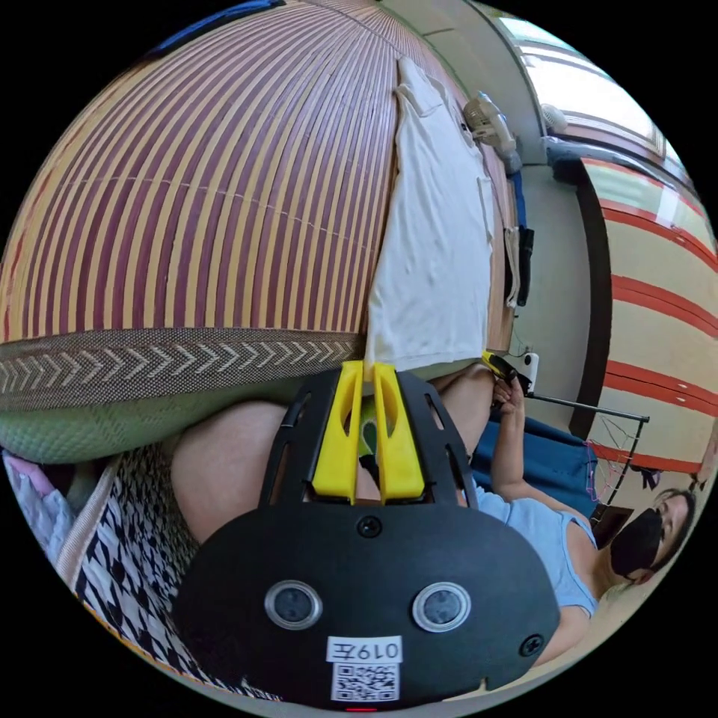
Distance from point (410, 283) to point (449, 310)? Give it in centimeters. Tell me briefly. Looks like 17.8 centimeters.
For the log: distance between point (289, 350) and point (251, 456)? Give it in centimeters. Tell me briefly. Somewhere around 8.6 centimeters.
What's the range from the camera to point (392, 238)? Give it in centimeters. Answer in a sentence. I'd say 21.1 centimeters.
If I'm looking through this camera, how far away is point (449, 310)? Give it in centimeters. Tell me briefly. Roughly 40.7 centimeters.
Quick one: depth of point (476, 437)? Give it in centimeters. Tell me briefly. Close to 70.2 centimeters.
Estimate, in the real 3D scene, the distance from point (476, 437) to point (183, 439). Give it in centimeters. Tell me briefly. Estimated: 83.9 centimeters.
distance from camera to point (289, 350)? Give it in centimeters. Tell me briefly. Close to 16.4 centimeters.
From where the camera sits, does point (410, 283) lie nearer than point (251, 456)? no
